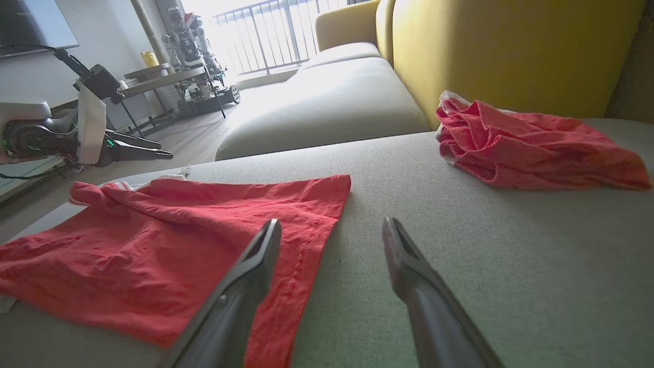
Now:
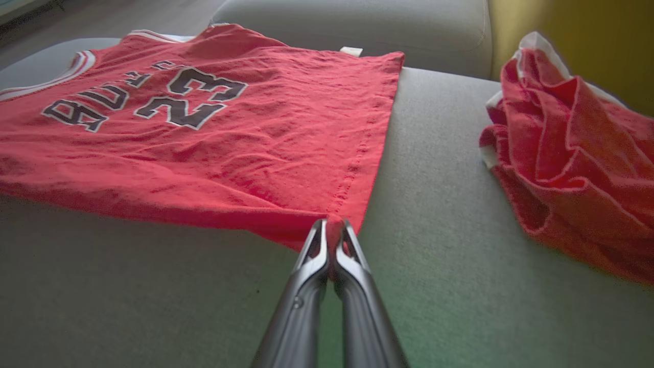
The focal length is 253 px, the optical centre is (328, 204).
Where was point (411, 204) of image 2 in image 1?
[414, 193]
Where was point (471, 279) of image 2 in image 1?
[470, 215]
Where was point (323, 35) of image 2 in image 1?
[307, 137]
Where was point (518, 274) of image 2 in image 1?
[498, 205]
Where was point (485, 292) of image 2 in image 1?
[483, 218]
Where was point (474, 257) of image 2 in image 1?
[467, 205]
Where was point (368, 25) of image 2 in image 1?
[338, 125]
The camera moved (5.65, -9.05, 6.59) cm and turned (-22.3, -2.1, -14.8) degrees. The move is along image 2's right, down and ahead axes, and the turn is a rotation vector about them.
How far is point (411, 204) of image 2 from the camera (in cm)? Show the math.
In image 1: (414, 193)
Lens distortion: small
Without the rotation = (414, 193) rotated by (22.3, 2.1, 14.8) degrees = (445, 115)
Shift in y = 115 - 204 = -89 px
Pixels from centre = 115 - 204 = -89 px
Depth = (focal length × move down - pixels from centre × move ahead) / shift = (253 × (-9.05) - (-89) × 6.59) / (-89) = (-2289.65 - (-586.51)) / (-89) = -1703.14 / (-89) = 19.1 cm
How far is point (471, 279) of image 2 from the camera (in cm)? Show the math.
In image 1: (470, 215)
Lens distortion: small
Without the rotation = (470, 215) rotated by (22.3, 2.1, 14.8) degrees = (492, 154)
Shift in y = 154 - 279 = -125 px
Pixels from centre = 154 - 204 = -50 px
Depth = (focal length × move down - pixels from centre × move ahead) / shift = (253 × (-9.05) - (-50) × 6.59) / (-125) = (-2289.65 - (-329.5)) / (-125) = -1960.15 / (-125) = 15.7 cm
